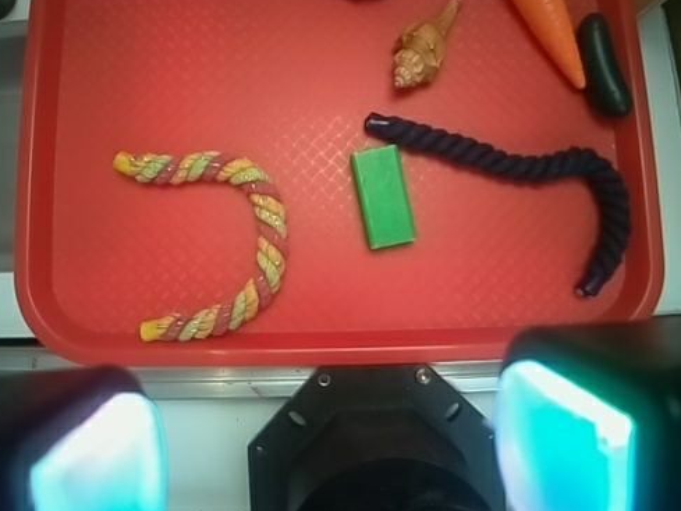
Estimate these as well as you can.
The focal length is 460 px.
Point to a green block. It may not be in the frame, in which case answer "null".
=> (385, 198)
Where in the image do you see the red tray, and how far from the camera (in cm)? It may not be in the frame, in which case answer "null".
=> (178, 60), 30 cm
Point to a dark pickle-like toy, then give the depth in cm. It may not be in the frame, in which case answer "null".
=> (605, 63), 28 cm
Depth estimate for the spot at (227, 390), please. [cm] Roughly is fine.
=> 30
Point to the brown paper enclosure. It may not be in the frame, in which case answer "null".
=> null
